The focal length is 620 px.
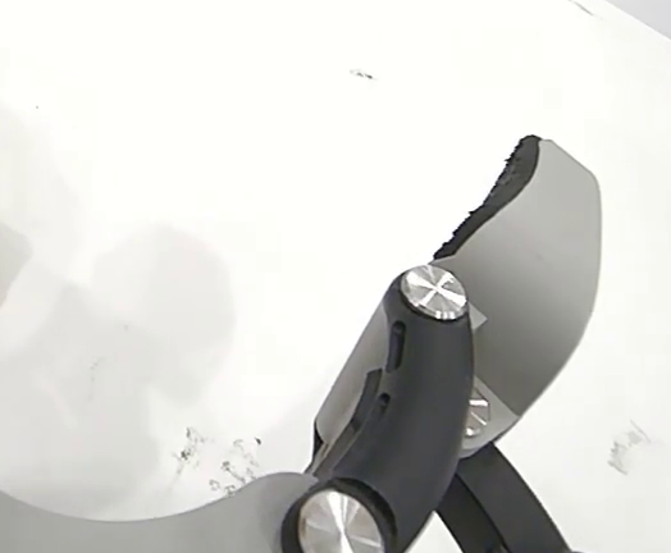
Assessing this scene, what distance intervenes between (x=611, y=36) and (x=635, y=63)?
0.059ft

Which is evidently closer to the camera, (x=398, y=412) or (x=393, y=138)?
(x=398, y=412)

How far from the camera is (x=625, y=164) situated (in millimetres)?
312

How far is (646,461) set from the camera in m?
0.256

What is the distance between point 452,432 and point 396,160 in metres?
0.192

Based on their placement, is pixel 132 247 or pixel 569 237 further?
pixel 132 247

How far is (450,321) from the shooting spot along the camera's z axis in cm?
8.3

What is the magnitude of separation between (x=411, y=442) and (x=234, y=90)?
0.628 feet

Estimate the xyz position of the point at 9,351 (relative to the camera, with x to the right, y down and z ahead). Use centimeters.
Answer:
(-9.5, 2.6, 17.3)

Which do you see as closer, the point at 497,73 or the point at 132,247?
the point at 132,247

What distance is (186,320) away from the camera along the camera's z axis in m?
0.200

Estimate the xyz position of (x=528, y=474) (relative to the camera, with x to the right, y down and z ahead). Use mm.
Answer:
(56, 60, 235)

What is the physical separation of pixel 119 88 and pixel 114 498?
13.5 centimetres

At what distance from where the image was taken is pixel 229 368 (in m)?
0.202

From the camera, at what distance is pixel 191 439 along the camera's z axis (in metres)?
0.190

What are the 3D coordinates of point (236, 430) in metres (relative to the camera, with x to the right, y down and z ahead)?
(-0.031, 0.046, 0.197)

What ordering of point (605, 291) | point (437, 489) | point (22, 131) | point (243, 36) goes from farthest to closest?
point (605, 291) > point (243, 36) > point (22, 131) > point (437, 489)

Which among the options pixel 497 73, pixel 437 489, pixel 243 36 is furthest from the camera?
pixel 497 73

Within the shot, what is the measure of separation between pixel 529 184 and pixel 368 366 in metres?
0.032

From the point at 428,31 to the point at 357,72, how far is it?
0.168 feet

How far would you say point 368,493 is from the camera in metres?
0.070

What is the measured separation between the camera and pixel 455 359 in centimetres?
8.1

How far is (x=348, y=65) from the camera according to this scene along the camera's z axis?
267 millimetres
